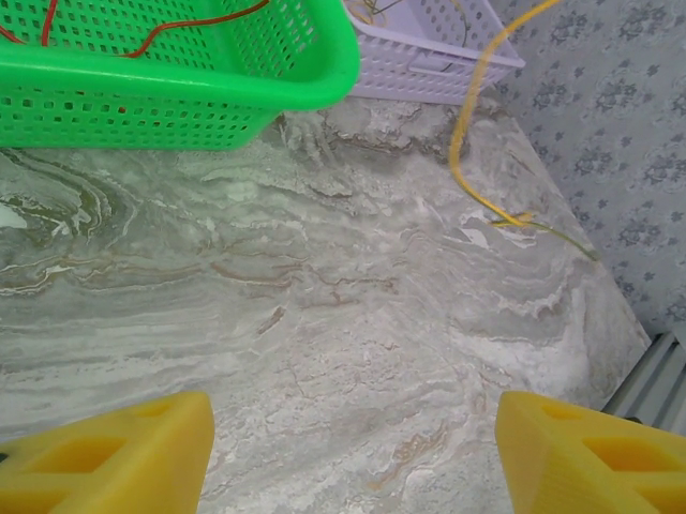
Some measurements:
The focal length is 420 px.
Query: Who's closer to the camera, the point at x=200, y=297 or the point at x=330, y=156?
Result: point at x=200, y=297
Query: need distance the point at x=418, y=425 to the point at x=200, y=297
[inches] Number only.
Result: 6.5
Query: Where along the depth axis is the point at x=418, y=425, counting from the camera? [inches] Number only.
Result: 11.1
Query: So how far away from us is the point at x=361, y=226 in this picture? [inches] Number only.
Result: 13.1
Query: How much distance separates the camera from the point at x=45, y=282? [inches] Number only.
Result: 7.9
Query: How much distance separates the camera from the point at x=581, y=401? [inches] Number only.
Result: 15.4
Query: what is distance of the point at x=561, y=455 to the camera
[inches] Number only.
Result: 2.6
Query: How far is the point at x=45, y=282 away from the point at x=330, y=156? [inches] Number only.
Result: 8.6
